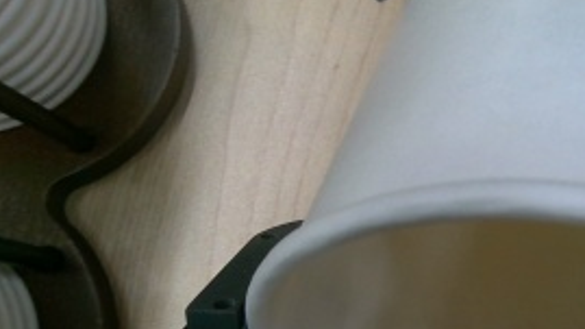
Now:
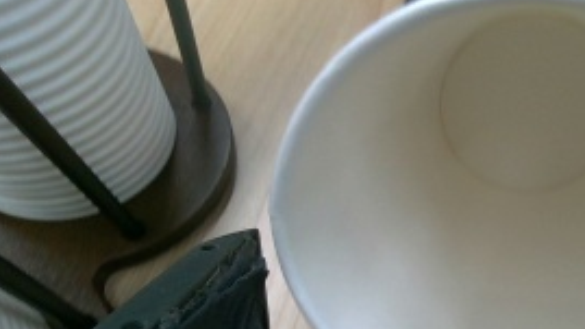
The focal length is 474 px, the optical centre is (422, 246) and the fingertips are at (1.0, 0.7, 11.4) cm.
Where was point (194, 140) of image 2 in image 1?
[132, 13]
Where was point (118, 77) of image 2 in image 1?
out of view
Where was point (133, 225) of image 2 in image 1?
[77, 135]
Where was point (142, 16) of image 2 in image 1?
out of view
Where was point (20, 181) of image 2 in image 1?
out of view
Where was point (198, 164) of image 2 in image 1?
[145, 45]
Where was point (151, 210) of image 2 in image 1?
[95, 113]
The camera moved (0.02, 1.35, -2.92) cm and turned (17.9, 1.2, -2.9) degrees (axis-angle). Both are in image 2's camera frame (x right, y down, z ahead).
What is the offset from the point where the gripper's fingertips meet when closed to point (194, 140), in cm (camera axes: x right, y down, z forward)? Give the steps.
Same point in image 1: (132, 13)
Lens distortion: small
Without the rotation = (132, 13) rotated by (-17.9, -1.2, 2.9) degrees = (155, 162)
Parallax in x = 155 - 194 = -39 px
Pixels from centre = 155 - 422 = -267 px
Depth = (focal length * move right - pixels from centre * move ahead) / parallax = (474 * 0.02 - (-267) * (-2.92)) / (-39) = (9.48 - 779.64) / (-39) = -770.16 / (-39) = 19.7 cm
Right of the camera = (x - centre x) * depth / focal length = (194 - 422) * 19.7 / 474 = -9.5 cm
Down from the camera = (y - centre y) * depth / focal length = (140 - 246) * 19.7 / 474 = -4.4 cm
Offset = (right, down, depth) - fingertips = (-9.5, -4.4, 19.7) - (1.0, 0.7, 11.4) = (-10.5, -5.1, 8.3) cm
If I closed now, would that point be between the fingertips? no
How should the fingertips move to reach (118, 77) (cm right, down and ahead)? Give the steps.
Same point in image 1: out of view, so can't triangulate
Estimated depth ≈ 14.7 cm
Right of the camera = (x - centre x) * depth / focal length = (118 - 422) * 14.7 / 474 = -9.4 cm
Down from the camera = (y - centre y) * depth / focal length = (77 - 246) * 14.7 / 474 = -5.2 cm
Offset = (right, down, depth) - fingertips = (-9.4, -5.2, 14.7) - (1.0, 0.7, 11.4) = (-10.4, -5.9, 3.3) cm
If I closed now, would that point be between the fingertips? no
